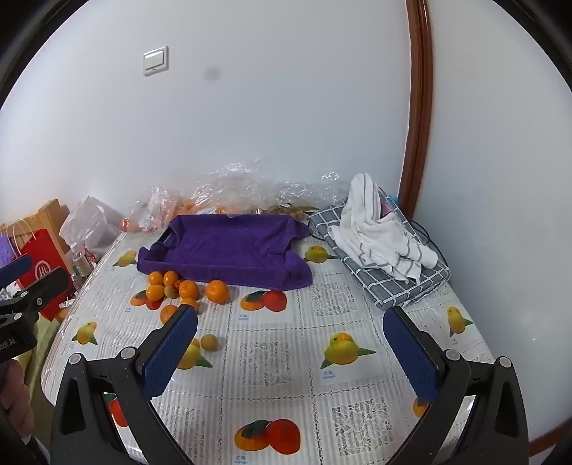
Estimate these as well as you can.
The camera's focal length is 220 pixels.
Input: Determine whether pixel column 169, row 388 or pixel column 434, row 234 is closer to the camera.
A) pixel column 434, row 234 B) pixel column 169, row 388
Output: B
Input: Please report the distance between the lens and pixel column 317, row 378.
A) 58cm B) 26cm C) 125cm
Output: B
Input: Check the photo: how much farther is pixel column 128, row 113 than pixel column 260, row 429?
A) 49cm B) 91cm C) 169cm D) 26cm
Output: D
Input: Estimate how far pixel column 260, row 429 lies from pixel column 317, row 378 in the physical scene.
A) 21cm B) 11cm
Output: B
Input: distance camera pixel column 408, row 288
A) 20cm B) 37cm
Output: B
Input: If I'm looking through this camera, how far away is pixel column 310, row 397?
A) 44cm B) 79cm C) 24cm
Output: C
